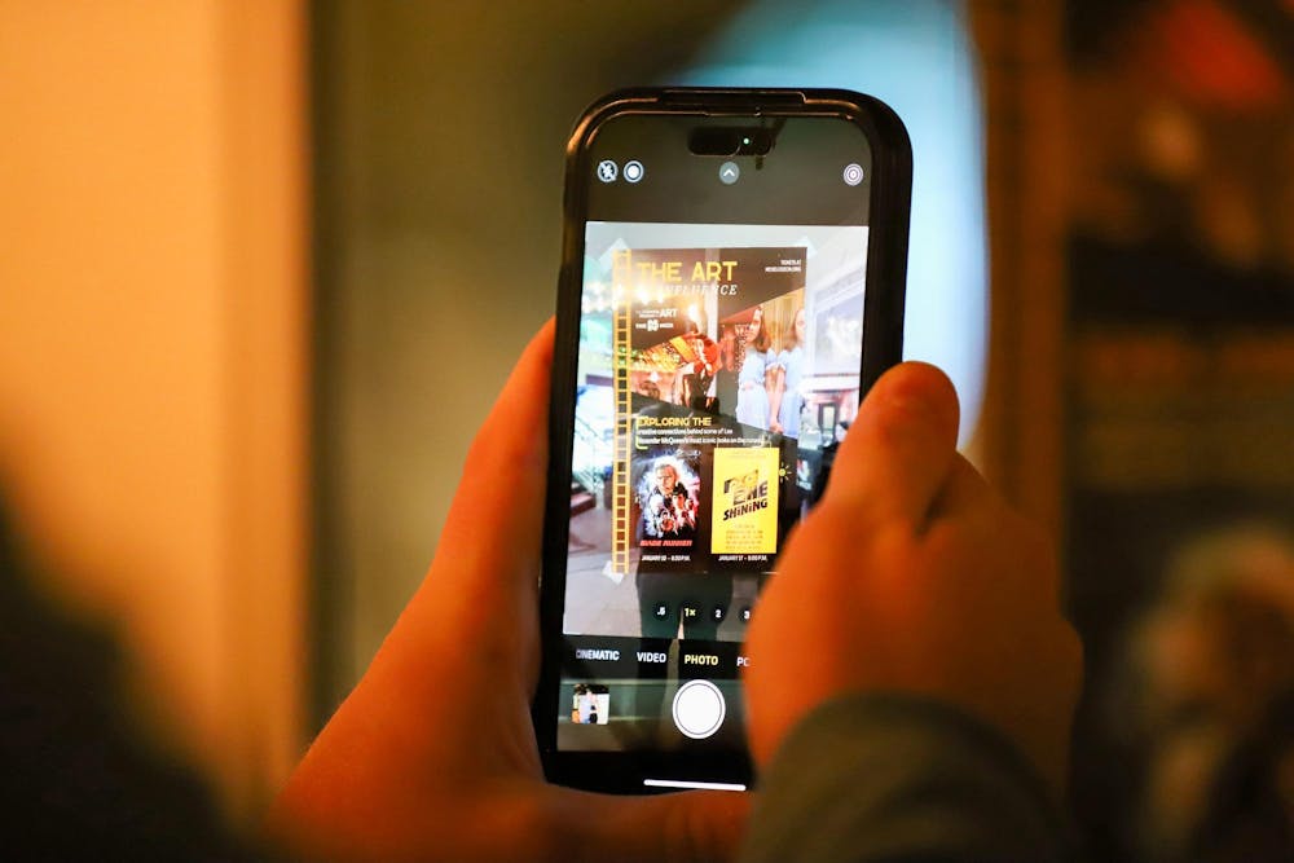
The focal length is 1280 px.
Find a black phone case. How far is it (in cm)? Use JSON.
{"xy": [568, 337], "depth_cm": 27.5}
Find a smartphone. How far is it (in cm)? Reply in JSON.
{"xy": [699, 404], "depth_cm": 27.9}
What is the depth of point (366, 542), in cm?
32.0
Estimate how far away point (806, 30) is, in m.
0.309
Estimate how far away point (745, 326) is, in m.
0.279
